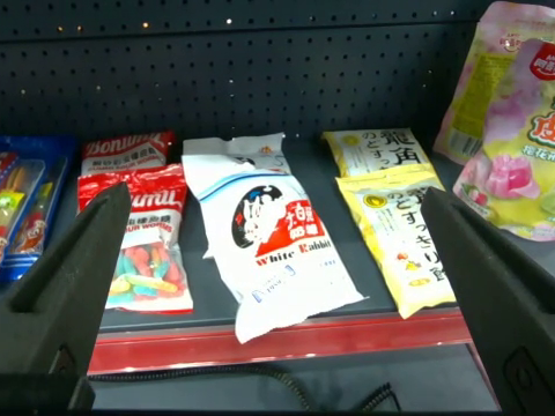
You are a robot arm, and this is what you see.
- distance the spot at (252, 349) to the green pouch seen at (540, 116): 36 centimetres
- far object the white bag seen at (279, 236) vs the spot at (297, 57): the spot at (297, 57)
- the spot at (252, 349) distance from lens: 36 centimetres
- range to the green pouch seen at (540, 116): 39 centimetres
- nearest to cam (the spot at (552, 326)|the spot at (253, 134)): the spot at (552, 326)
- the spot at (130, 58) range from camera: 43 centimetres
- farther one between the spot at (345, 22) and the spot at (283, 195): the spot at (345, 22)
